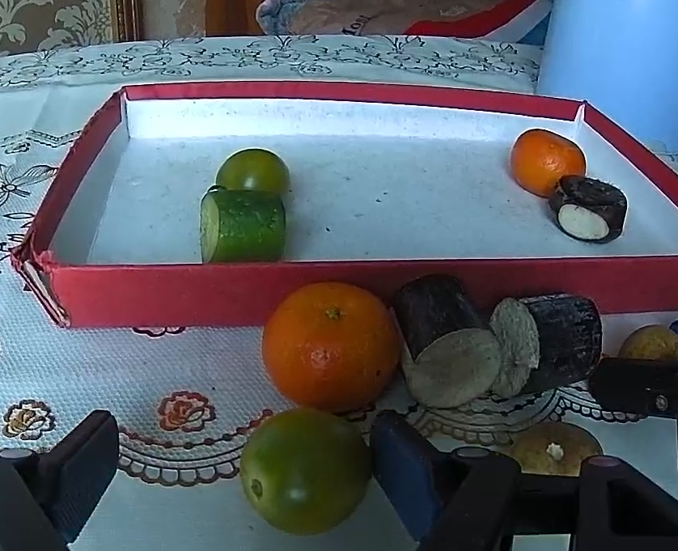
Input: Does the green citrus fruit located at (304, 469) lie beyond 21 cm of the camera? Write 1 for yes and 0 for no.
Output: 0
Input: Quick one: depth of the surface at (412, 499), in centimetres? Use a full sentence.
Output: Relative to the camera, the surface at (412, 499) sits at a depth of 10.8 cm.
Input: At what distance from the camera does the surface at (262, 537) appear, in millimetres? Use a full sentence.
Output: The camera is separated from the surface at (262, 537) by 154 mm.
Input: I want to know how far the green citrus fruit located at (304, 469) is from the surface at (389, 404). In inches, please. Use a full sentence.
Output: Between the green citrus fruit located at (304, 469) and the surface at (389, 404), the distance is 2.5 in.
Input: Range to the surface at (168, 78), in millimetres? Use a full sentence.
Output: The surface at (168, 78) sits 465 mm from the camera.
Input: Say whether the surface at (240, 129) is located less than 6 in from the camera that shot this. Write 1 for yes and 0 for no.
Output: 0
